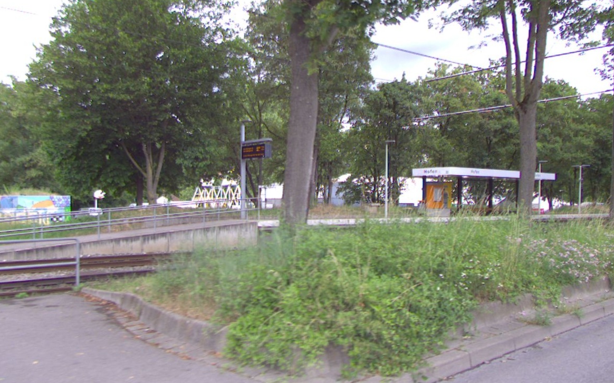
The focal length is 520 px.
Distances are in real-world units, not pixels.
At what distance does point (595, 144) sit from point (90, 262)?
51.8 meters

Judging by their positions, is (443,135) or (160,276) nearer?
(160,276)

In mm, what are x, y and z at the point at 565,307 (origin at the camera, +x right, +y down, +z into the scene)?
(3531, 1549, 7423)

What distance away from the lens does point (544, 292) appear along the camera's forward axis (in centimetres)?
773

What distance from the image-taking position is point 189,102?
2371cm

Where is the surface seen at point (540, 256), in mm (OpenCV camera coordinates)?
(3395, 919, 7880)

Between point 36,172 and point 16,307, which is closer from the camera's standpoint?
point 16,307

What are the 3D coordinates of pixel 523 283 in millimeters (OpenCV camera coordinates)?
(2916, 1211, 7306)

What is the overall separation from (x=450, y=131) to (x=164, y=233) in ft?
83.1

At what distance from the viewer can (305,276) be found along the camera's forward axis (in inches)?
204

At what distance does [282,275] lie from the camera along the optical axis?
17.3 ft

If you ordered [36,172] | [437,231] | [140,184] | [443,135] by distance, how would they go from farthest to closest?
1. [36,172]
2. [443,135]
3. [140,184]
4. [437,231]

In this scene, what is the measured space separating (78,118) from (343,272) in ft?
61.7

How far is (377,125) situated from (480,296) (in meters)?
27.7

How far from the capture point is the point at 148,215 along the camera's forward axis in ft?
66.0

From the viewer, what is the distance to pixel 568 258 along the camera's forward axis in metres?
8.58

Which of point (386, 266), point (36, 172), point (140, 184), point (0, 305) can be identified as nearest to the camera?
point (386, 266)

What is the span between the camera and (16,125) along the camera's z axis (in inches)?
1957

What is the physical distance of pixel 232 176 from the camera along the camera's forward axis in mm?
35483

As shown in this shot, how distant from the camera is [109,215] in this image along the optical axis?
20.8m

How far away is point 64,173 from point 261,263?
1970 cm

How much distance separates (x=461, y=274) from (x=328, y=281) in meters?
1.86

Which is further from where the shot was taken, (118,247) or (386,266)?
(118,247)
